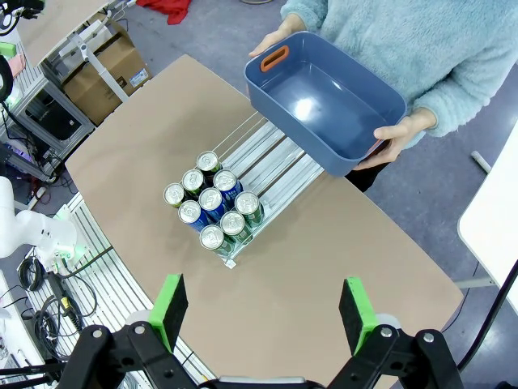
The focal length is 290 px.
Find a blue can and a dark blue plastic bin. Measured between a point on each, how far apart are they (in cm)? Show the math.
Blue can: pixel (191, 214), depth ~ 61.7 cm
Dark blue plastic bin: pixel (326, 101), depth ~ 58.4 cm
Difference across the image ~ 37.6 cm
Depth difference = 61.7 - 58.4 = 3.3 cm
Total distance = sqrt(difference across the image**2 + depth difference**2) = sqrt(37.6**2 + 3.3**2) = 37.7 cm
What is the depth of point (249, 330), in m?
0.669
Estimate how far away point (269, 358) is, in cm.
64.3
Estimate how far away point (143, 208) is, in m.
0.791
